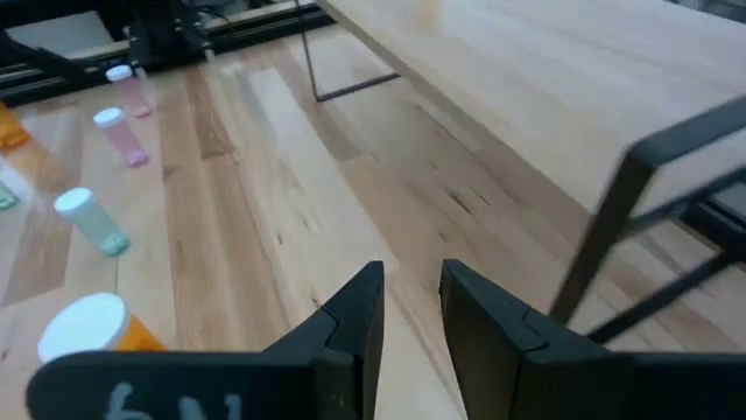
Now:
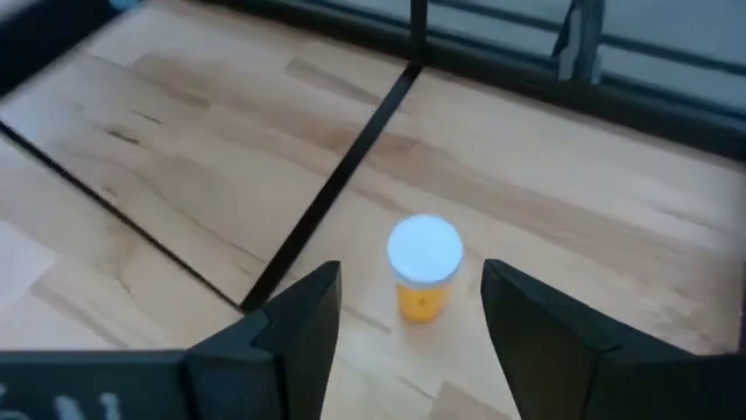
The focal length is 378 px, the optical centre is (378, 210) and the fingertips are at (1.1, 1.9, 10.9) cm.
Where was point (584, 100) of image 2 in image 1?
out of view
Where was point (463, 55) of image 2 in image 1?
out of view
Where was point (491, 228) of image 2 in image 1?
out of view
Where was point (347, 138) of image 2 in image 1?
[641, 291]
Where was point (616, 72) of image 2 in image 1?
out of view
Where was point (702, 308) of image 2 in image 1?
out of view
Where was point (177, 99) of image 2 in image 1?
[505, 192]
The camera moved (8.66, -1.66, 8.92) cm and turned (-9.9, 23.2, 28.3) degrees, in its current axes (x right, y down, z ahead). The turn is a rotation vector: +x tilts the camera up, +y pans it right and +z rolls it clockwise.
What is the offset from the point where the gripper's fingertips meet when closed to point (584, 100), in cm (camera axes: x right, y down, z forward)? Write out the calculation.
Match in image 1: out of view, so can't triangulate
Estimated depth ≈ 23.1 cm
Right of the camera = (x - centre x) × depth / focal length = (584 - 378) × 23.1 / 378 = 12.6 cm
Down from the camera = (y - centre y) × depth / focal length = (100 - 210) × 23.1 / 378 = -6.7 cm
From the fingertips = (right, down, depth) - fingertips = (12.6, -6.7, 23.1) - (1.1, 1.9, 10.9) = (11.5, -8.6, 12.2) cm
If I closed now, would that point be between the fingertips? no
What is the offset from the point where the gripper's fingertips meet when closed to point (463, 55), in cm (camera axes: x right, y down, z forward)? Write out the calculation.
Match in image 1: out of view, so can't triangulate
Estimated depth ≈ 25.2 cm
Right of the camera = (x - centre x) × depth / focal length = (463 - 378) × 25.2 / 378 = 5.7 cm
Down from the camera = (y - centre y) × depth / focal length = (55 - 210) × 25.2 / 378 = -10.3 cm
From the fingertips = (right, down, depth) - fingertips = (5.7, -10.3, 25.2) - (1.1, 1.9, 10.9) = (4.6, -12.2, 14.3) cm
If I closed now, would that point be between the fingertips? no
